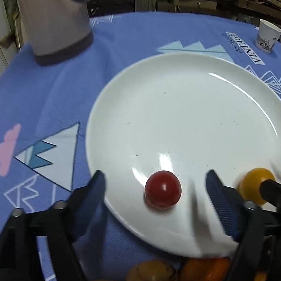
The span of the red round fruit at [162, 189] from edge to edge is 0.03 m.
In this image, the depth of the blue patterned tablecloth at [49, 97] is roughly 0.22 m.
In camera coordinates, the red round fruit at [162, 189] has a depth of 0.12 m.
